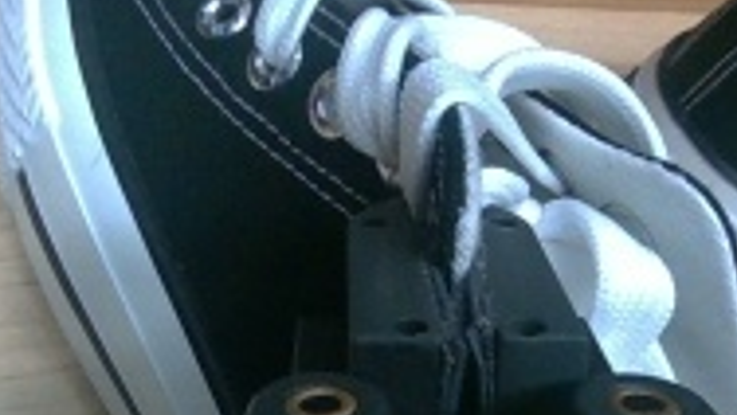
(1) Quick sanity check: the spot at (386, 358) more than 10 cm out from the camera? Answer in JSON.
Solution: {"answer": false}
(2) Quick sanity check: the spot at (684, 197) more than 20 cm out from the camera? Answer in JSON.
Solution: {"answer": false}
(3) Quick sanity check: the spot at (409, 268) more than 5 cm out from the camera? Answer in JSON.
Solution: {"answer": true}
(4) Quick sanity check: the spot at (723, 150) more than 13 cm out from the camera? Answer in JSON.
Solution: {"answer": true}
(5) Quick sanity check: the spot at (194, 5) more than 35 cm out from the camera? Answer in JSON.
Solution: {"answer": false}
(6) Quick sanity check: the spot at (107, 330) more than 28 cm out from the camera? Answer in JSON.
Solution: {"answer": false}
